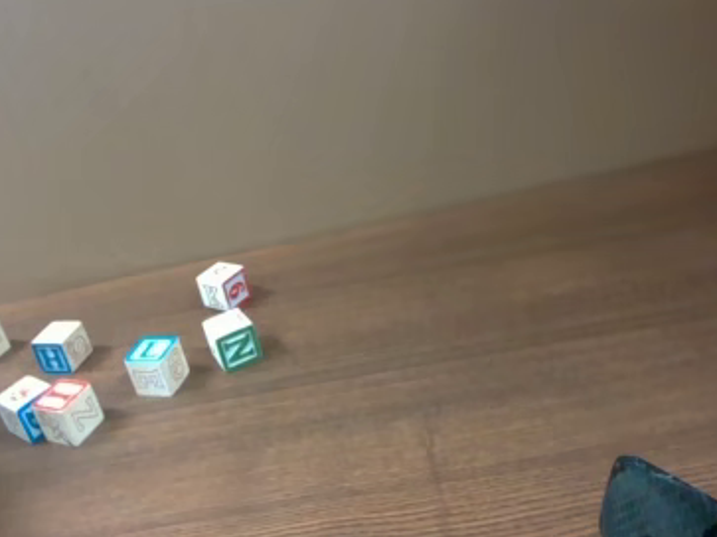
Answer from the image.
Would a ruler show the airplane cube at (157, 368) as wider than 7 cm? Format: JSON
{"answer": false}

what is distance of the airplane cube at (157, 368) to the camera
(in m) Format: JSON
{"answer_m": 0.435}

